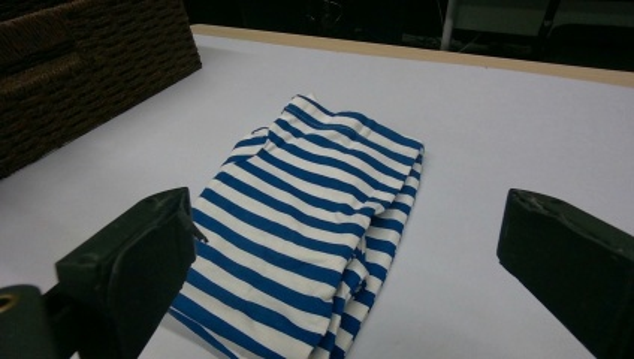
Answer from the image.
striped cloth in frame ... yes
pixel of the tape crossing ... tape crossing not found
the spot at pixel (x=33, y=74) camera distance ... 316 millimeters
